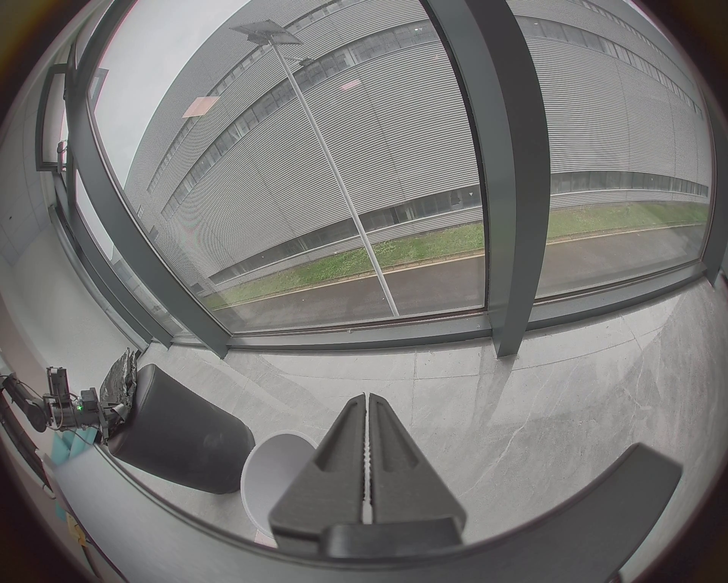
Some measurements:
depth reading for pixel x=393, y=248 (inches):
21.1
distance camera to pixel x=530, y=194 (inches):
9.0
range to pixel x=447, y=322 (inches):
24.9
